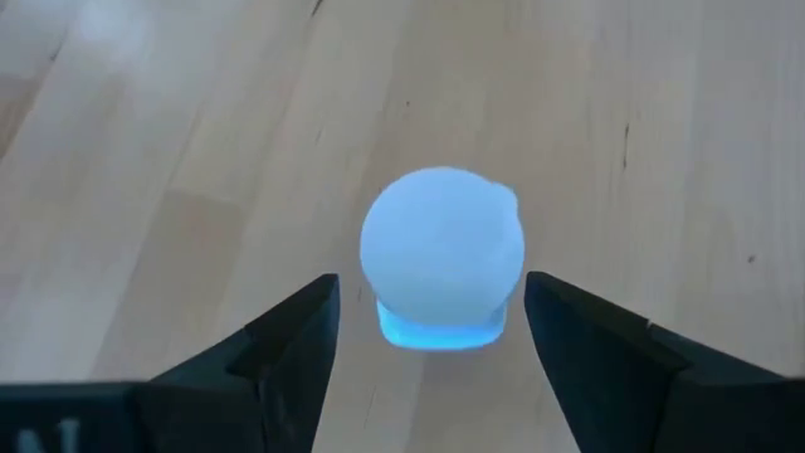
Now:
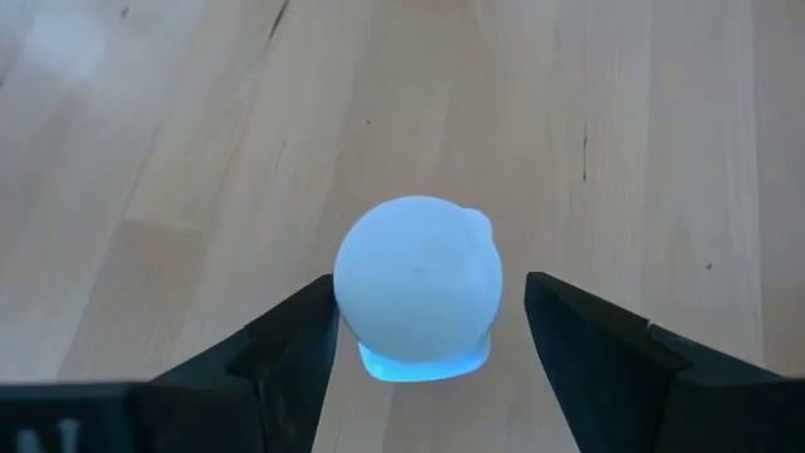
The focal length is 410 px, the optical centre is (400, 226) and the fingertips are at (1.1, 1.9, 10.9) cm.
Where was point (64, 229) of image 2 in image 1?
[111, 201]
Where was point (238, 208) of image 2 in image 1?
[277, 183]
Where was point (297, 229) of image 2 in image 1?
[333, 206]
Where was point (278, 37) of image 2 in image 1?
[318, 18]
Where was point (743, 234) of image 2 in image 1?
[787, 229]
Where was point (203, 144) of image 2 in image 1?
[245, 120]
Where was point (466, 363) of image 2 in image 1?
[481, 334]
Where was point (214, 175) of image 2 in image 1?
[255, 150]
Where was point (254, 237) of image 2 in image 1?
[292, 212]
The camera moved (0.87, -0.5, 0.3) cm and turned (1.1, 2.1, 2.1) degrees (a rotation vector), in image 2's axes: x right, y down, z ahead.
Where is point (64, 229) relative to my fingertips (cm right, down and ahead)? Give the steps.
In image 1: (111, 201)
Lens distortion: small
Without the rotation = (111, 201) rotated by (-1.1, -2.1, -2.1) degrees = (88, 219)
Shift in x = 88 − 64 = 24 px
Pixels from centre = 88 − 400 = -312 px
Depth = (focal length × move right − pixels from centre × move ahead) / shift = (410 × 0.87 − (-312) × 0.3) / 24 = (356.7 − (-93.6)) / 24 = 450.3 / 24 = 18.8 cm
Right of the camera ≈ -15.6 cm
Down from the camera ≈ 0.2 cm
From the fingertips = (right, down, depth) − fingertips = (-15.6, 0.2, 18.8) − (1.1, 1.9, 10.9) = (-16.7, -1.7, 7.9) cm
Would closing now pinch that exact spot? no
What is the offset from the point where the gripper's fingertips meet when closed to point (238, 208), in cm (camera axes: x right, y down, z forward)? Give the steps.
In image 1: (277, 183)
Lens distortion: small
Without the rotation = (277, 183) rotated by (-1.1, -2.1, -2.1) degrees = (259, 195)
Shift in x = 259 − 238 = 21 px
Pixels from centre = 259 − 400 = -141 px
Depth = (focal length × move right − pixels from centre × move ahead) / shift = (410 × 0.87 − (-141) × 0.3) / 21 = (356.7 − (-42.3)) / 21 = 399 / 21 = 19.0 cm
Right of the camera = (x − centre x) × depth / focal length = (238 − 400) × 19.0 / 410 = -7.5 cm
Down from the camera = (y − centre y) × depth / focal length = (208 − 226) × 19.0 / 410 = -0.8 cm
From the fingertips = (right, down, depth) − fingertips = (-7.5, -0.8, 19.0) − (1.1, 1.9, 10.9) = (-8.6, -2.7, 8.1) cm
Would closing now pinch that exact spot? no
